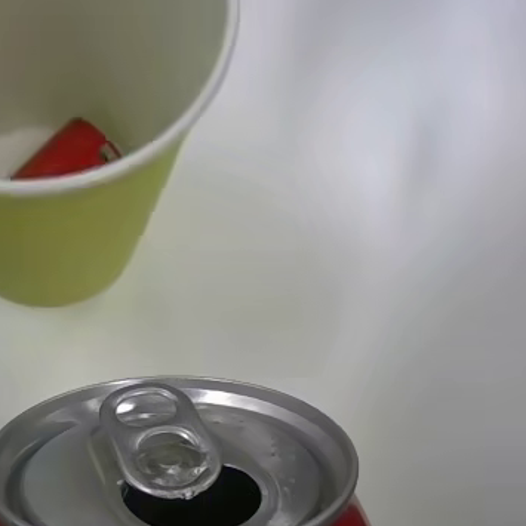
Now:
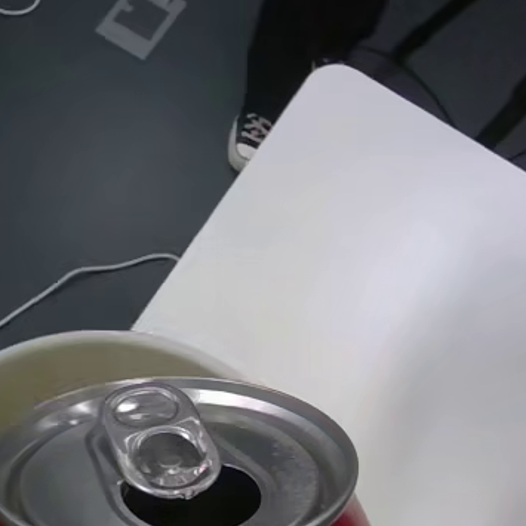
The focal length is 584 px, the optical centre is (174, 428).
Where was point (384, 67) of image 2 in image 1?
out of view
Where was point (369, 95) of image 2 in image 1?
out of view
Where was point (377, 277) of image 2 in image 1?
out of view
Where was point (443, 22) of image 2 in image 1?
out of view
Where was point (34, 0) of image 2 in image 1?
out of view
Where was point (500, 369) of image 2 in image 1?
[393, 13]
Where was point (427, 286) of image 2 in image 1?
out of view
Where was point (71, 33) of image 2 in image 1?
out of view
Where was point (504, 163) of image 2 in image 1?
out of view
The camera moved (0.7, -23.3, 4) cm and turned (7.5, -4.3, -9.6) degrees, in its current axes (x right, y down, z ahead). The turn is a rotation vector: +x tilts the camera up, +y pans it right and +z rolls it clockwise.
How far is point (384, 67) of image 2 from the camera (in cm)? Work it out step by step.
In image 1: out of view, so can't triangulate
Depth by eye ≈ 159.5 cm
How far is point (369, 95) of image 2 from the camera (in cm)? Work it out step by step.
In image 1: out of view, so can't triangulate
Depth by eye ≈ 62.9 cm
